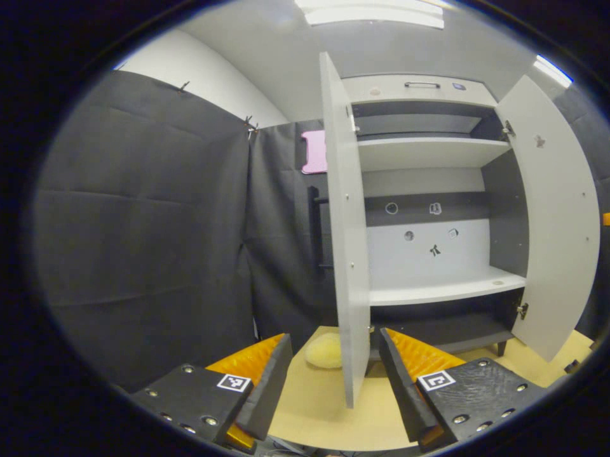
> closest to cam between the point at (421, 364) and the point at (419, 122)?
the point at (421, 364)
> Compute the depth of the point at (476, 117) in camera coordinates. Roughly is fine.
~395mm
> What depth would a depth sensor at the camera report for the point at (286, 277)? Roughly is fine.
~1052mm
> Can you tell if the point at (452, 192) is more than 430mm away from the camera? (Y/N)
Y
